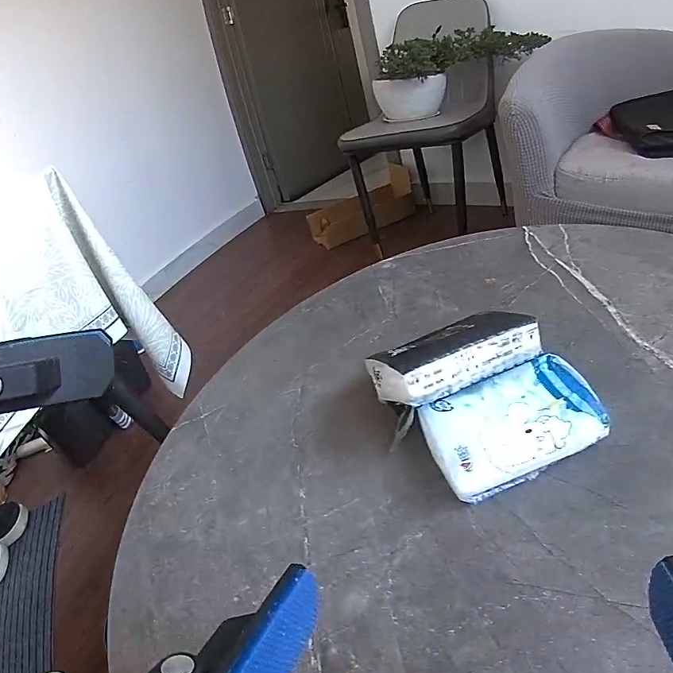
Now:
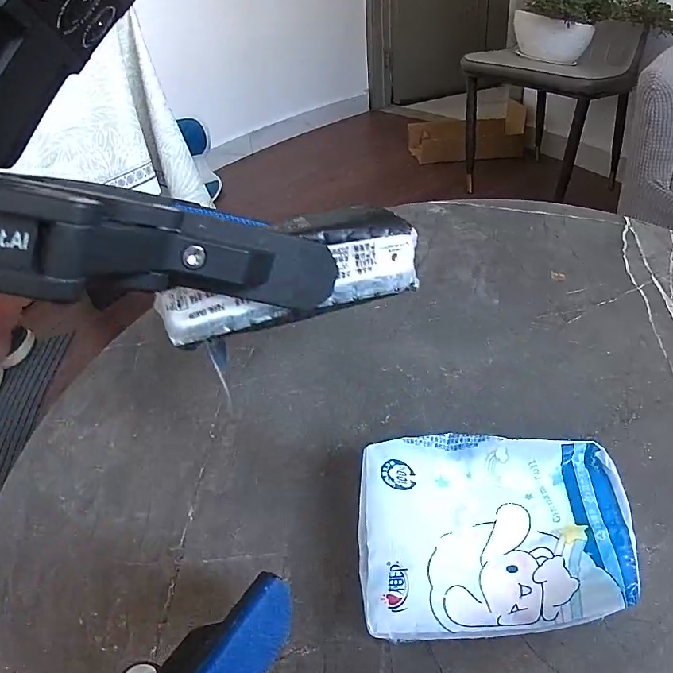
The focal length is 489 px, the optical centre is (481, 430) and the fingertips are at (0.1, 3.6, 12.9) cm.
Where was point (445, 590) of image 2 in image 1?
[495, 451]
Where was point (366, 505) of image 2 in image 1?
[429, 428]
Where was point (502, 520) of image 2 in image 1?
[512, 412]
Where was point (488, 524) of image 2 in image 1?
[505, 416]
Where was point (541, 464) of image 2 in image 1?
[523, 377]
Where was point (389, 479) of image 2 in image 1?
[437, 408]
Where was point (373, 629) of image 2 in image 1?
[459, 493]
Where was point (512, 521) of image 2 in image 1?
[518, 410]
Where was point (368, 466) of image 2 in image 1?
[420, 409]
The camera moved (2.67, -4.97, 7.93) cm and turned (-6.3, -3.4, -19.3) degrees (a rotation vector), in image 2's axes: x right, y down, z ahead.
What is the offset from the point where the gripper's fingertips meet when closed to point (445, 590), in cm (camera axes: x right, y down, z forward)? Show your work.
In image 1: (495, 451)
Lens distortion: small
Without the rotation = (495, 451) rotated by (6.3, 3.4, 19.3) degrees = (525, 406)
Disparity in y = 406 - 590 = -184 px
Pixels from centre = 406 - 430 = -24 px
Depth = (focal length × move down - pixels from centre × move ahead) / disparity = (489 × (-4.97) - (-24) × 7.93) / (-184) = (-2430.33 - (-190.32)) / (-184) = -2240.01 / (-184) = 12.2 cm
Right of the camera ≈ -0.9 cm
Down from the camera ≈ 4.2 cm
From the fingertips = (right, down, depth) - fingertips = (-0.9, 4.2, 12.2) - (0.1, 3.6, 12.9) = (-1.0, 0.6, -0.7) cm
Is that point where the fingertips would close? yes
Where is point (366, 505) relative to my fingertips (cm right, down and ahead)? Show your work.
In image 1: (429, 428)
Lens distortion: small
Without the rotation = (429, 428) rotated by (6.3, 3.4, 19.3) degrees = (470, 363)
Disparity in y = 363 - 505 = -142 px
Pixels from centre = 363 - 430 = -67 px
Depth = (focal length × move down - pixels from centre × move ahead) / disparity = (489 × (-4.97) - (-67) × 7.93) / (-142) = (-2430.33 - (-531.31)) / (-142) = -1899.02 / (-142) = 13.4 cm
Right of the camera = (x - centre x) × depth / focal length = (366 - 481) × 13.4 / 489 = -3.2 cm
Down from the camera = (y - centre y) × depth / focal length = (505 - 430) × 13.4 / 489 = 2.1 cm
From the fingertips = (right, down, depth) - fingertips = (-3.2, 2.1, 13.4) - (0.1, 3.6, 12.9) = (-3.3, -1.5, 0.5) cm
Is that point where the fingertips would close? maybe
